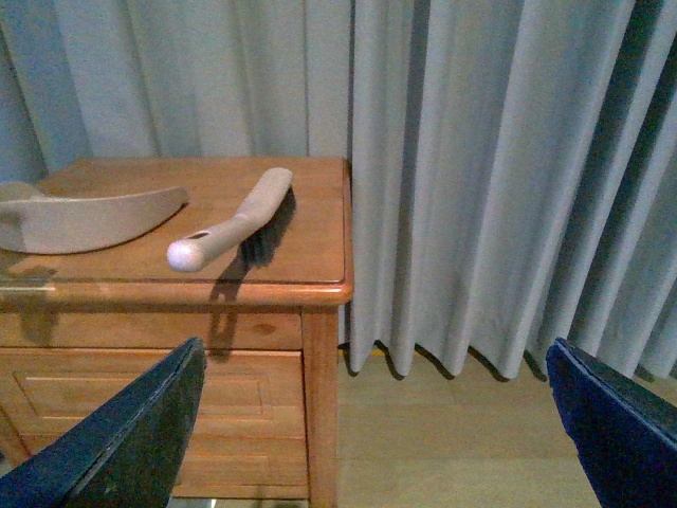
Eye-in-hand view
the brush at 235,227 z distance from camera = 0.373 meters
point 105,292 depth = 0.408 meters
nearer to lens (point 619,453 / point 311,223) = point 619,453
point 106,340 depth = 0.451 meters
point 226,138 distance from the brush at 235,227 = 0.410 meters
